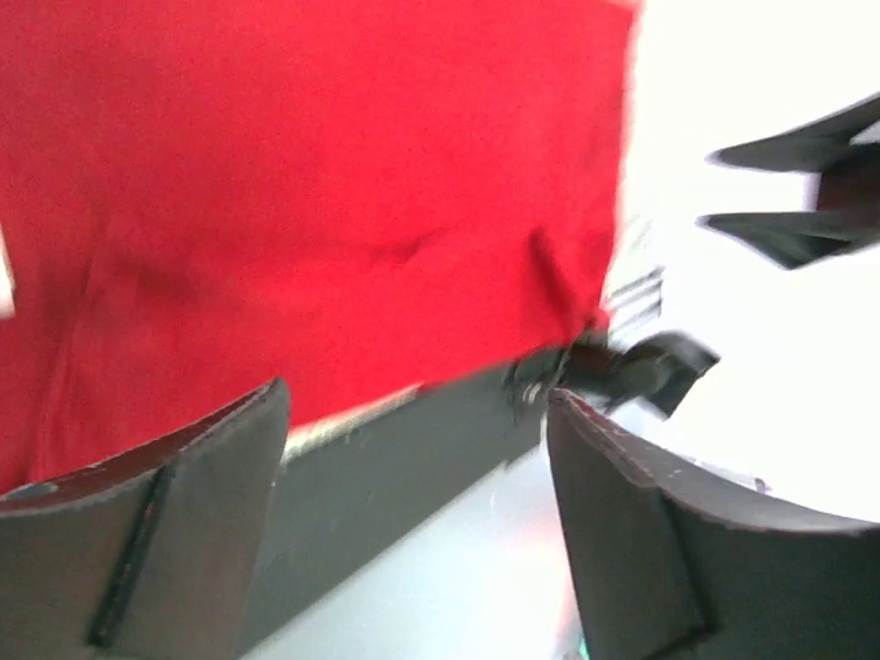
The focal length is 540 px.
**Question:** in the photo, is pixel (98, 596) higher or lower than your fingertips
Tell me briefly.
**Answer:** Pixel (98, 596) is lower in the photo.

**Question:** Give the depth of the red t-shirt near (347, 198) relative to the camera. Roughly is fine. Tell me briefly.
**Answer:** About 14 inches from the camera.

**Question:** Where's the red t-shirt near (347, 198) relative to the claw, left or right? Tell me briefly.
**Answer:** My answer: left.

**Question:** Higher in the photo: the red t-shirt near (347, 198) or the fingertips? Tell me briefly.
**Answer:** In the photo, the red t-shirt near (347, 198) appears higher than the fingertips.

